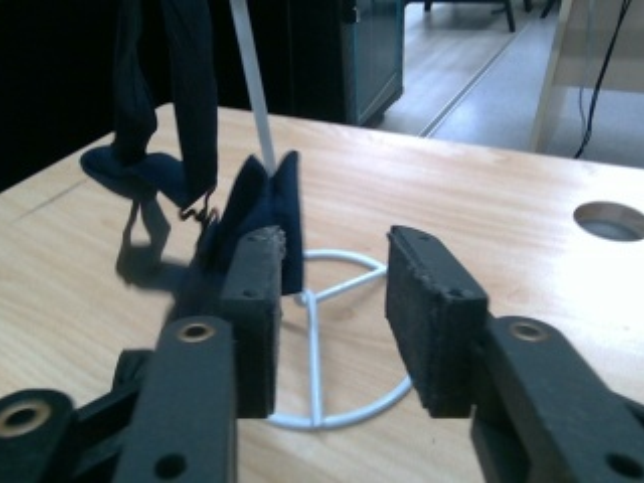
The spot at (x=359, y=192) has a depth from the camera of 0.387 metres.
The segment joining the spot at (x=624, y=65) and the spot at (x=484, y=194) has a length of 1.141 metres.
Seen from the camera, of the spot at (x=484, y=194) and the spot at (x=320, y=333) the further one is the spot at (x=484, y=194).
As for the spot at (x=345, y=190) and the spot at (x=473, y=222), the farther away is the spot at (x=345, y=190).
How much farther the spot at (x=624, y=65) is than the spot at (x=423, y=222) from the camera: 0.843 metres.
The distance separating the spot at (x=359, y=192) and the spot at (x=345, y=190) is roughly 0.014 metres.
